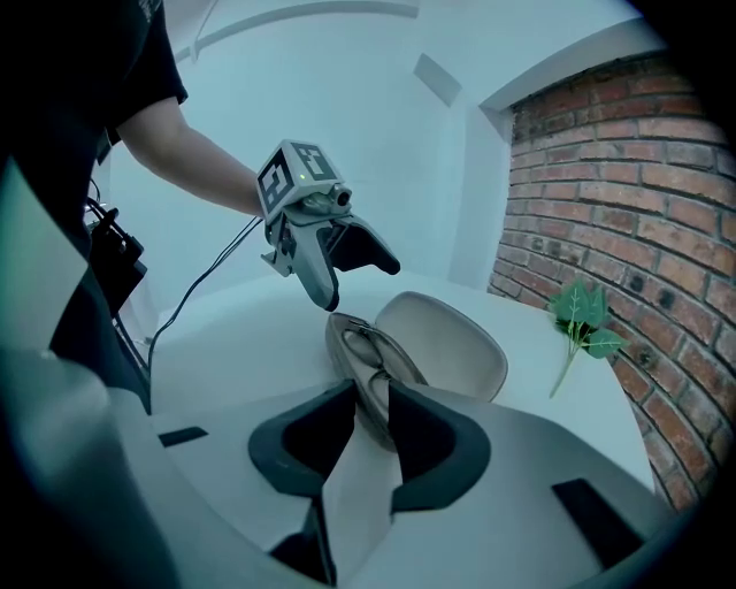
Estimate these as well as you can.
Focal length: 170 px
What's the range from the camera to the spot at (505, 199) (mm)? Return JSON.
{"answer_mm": 533}
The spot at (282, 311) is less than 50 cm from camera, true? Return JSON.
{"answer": true}
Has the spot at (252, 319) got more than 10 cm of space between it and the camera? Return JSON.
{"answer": true}
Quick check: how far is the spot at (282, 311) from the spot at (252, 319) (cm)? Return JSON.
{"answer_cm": 5.5}
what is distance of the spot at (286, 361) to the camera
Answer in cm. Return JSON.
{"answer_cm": 19.0}
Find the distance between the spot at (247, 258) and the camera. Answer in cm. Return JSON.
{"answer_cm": 63.7}
